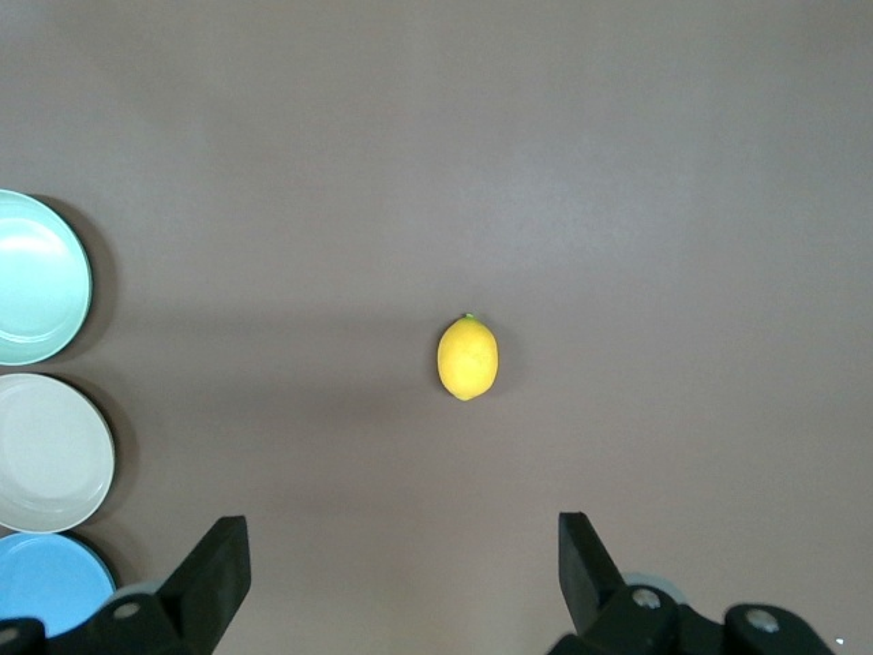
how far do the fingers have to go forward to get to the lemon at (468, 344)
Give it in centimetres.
39.6 centimetres ahead.
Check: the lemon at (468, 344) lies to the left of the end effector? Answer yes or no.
no
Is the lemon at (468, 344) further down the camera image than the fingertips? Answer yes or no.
No.
